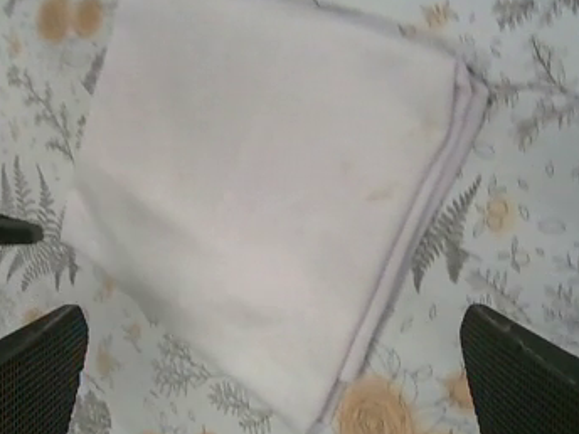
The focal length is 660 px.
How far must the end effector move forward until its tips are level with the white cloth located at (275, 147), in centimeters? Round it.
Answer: 18
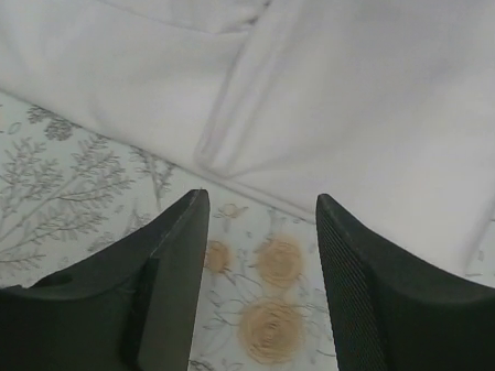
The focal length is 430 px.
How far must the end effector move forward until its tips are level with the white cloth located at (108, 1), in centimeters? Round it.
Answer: 16
